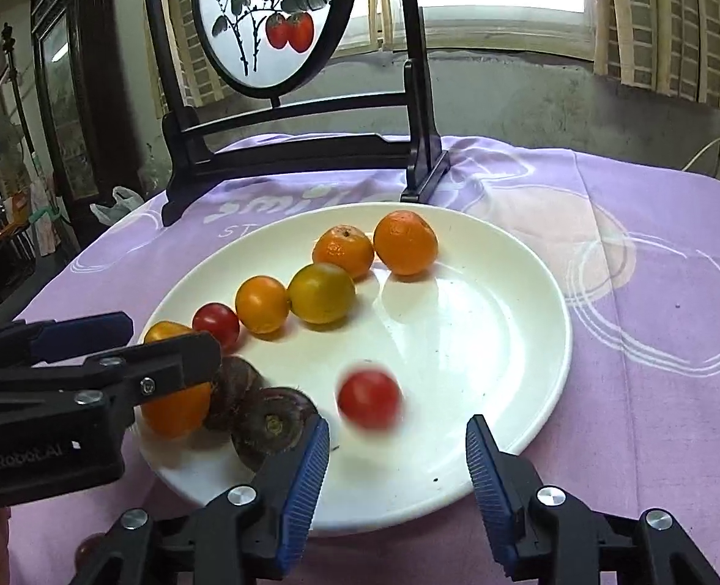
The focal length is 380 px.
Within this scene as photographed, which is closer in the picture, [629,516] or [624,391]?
[629,516]

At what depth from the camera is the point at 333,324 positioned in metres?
0.236

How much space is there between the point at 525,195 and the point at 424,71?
153 mm

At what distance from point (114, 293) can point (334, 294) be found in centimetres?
26.7

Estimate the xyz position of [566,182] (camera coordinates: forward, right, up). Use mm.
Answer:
(331, 205, 118)

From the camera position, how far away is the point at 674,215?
0.264 metres

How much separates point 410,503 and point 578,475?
0.084 meters

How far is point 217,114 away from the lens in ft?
3.754

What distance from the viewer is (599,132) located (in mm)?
751

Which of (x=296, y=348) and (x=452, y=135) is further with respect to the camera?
(x=452, y=135)

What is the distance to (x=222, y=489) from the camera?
0.137 meters

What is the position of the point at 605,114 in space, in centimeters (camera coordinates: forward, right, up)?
(71.4, 58.8, 46.3)

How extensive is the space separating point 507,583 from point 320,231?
267 mm

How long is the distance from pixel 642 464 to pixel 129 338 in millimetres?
264

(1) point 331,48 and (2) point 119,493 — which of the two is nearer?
(2) point 119,493

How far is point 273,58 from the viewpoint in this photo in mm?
350

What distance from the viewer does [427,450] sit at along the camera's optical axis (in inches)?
6.08

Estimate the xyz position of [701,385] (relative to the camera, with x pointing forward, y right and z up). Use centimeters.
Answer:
(14.1, 18.9, -4.7)

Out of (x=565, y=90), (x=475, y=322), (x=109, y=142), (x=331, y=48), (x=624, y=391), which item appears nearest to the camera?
(x=624, y=391)

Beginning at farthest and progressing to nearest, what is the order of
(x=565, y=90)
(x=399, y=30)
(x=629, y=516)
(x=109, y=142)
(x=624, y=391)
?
(x=109, y=142) → (x=399, y=30) → (x=565, y=90) → (x=624, y=391) → (x=629, y=516)

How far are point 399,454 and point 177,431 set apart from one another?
103 millimetres

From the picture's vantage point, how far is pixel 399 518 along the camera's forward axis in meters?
0.107

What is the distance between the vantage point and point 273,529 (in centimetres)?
6.3
